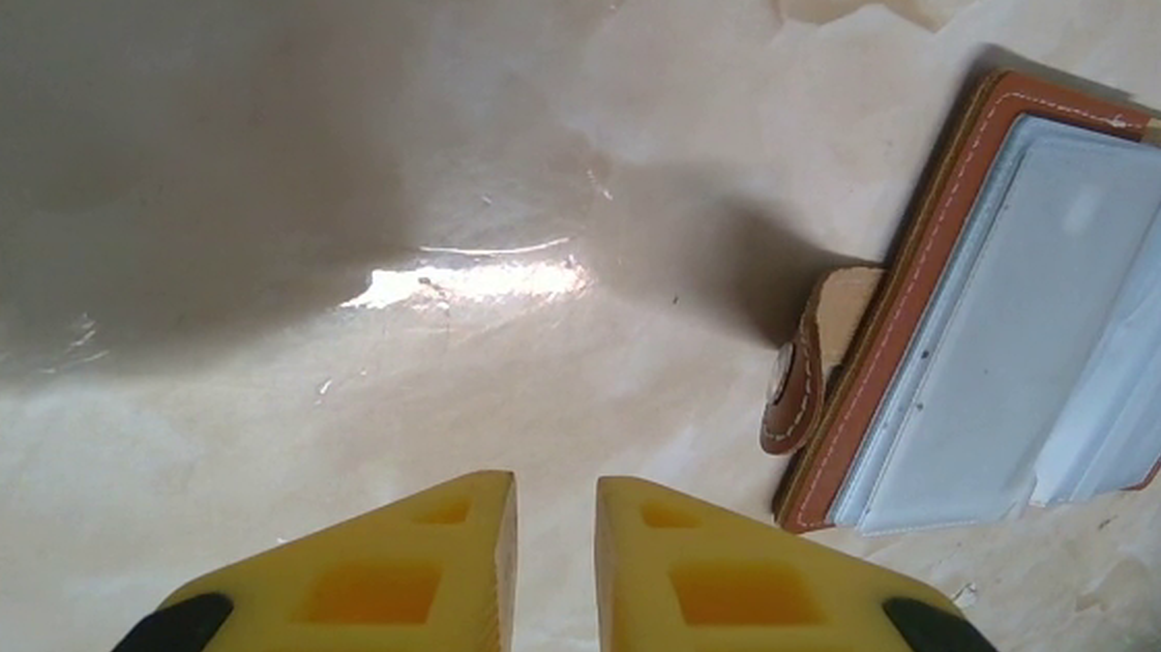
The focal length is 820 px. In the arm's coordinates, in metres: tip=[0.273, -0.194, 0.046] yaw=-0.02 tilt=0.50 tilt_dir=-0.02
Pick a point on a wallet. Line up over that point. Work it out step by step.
Wallet: pixel (1031, 352)
Where the gripper would land: (450, 360)
Gap right in the image: about 0.129 m
Gap up in the image: about -0.033 m
Image right, in the arm's axes = (cos(yaw), sin(yaw)) = (cos(-0.02), sin(-0.02)) = (1.000, -0.020)
Image up, in the arm's axes = (-sin(yaw), cos(yaw)) = (0.020, 1.000)
Move = gap right * image right + gap up * image up = 0.129 * (1.000, -0.020) + (-0.033) * (0.020, 1.000) = (0.128, -0.036) m
New position = tip + move = (0.273, -0.194) + (0.128, -0.036) = (0.401, -0.230) m
Length of the move = sqrt(0.128^2 + (-0.036)^2) = 0.133 m
Lined up already (within 0.02 m)? 0.133 >= 0.02, so no
